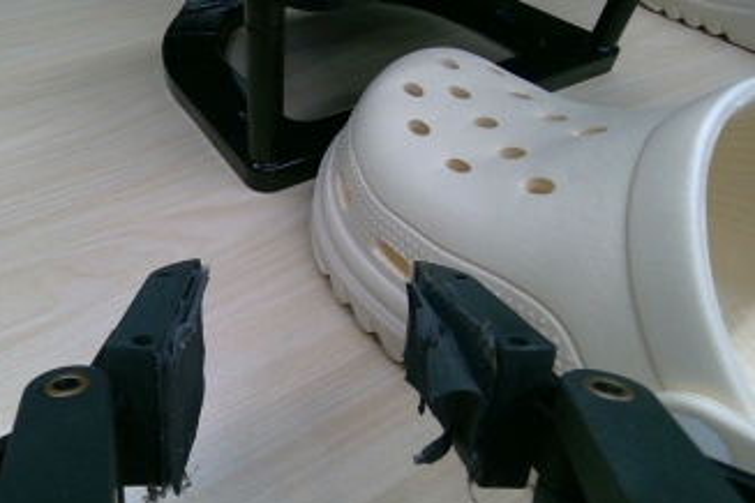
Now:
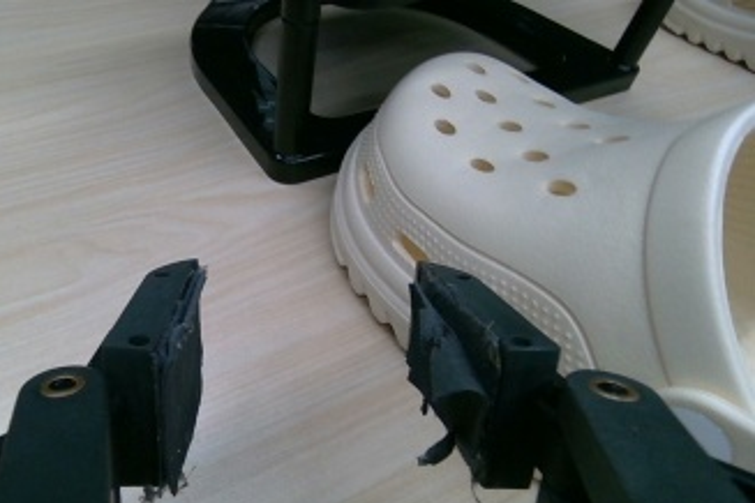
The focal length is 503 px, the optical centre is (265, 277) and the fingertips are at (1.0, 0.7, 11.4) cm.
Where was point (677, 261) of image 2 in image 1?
[662, 260]
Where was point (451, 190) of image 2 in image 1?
[428, 193]
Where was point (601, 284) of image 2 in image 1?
[586, 286]
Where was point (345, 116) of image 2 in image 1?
[320, 119]
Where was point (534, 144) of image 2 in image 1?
[510, 140]
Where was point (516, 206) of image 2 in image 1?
[494, 207]
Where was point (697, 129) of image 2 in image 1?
[675, 117]
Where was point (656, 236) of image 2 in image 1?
[639, 234]
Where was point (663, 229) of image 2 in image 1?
[646, 226]
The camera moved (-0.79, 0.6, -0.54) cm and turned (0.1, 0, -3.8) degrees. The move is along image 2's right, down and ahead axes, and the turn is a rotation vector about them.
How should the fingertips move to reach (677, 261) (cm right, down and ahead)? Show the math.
Same point in image 1: (662, 260)
Lens distortion: small
Corrected for the turn = (662, 260) rotated by (-0.1, 0, 3.8) degrees = (662, 287)
Shift in y = 287 - 261 = 26 px
Pixels from centre = 287 - 277 = 10 px
Depth = (focal length * move down - pixels from centre * move ahead) / shift = (503 * 0.6 - 10 * (-0.54)) / 26 = (301.8 - (-5.4)) / 26 = 307.2 / 26 = 11.8 cm
Right of the camera = (x - centre x) * depth / focal length = (677 - 265) * 11.8 / 503 = 9.7 cm
Down from the camera = (y - centre y) * depth / focal length = (261 - 277) * 11.8 / 503 = -0.4 cm
From the fingertips = (right, down, depth) - fingertips = (9.7, -0.4, 11.8) - (1.0, 0.7, 11.4) = (8.7, -1.1, 0.4) cm
Between the fingers? no
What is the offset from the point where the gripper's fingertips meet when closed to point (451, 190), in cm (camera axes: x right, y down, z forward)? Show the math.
Same point in image 1: (428, 193)
Lens distortion: small
Corrected for the turn = (428, 193) rotated by (-0.1, 0, 3.8) degrees = (433, 205)
Shift in x = 433 - 451 = -18 px
Pixels from centre = 433 - 265 = 168 px
Depth = (focal length * move right - pixels from centre * move ahead) / shift = (503 * (-0.79) - 168 * (-0.54)) / (-18) = (-397.37 - (-90.72)) / (-18) = -306.65 / (-18) = 17.0 cm
Right of the camera = (x - centre x) * depth / focal length = (451 - 265) * 17.0 / 503 = 6.3 cm
Down from the camera = (y - centre y) * depth / focal length = (190 - 277) * 17.0 / 503 = -2.9 cm
From the fingertips = (right, down, depth) - fingertips = (6.3, -2.9, 17.0) - (1.0, 0.7, 11.4) = (5.3, -3.6, 5.6) cm
Between the fingers? no
